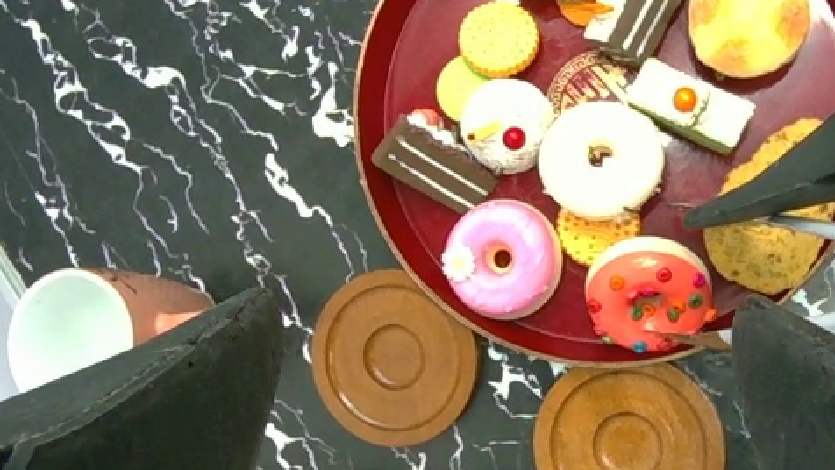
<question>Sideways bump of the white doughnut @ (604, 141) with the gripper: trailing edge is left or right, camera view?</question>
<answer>left</answer>
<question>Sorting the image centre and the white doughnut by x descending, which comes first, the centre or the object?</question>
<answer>the object</answer>
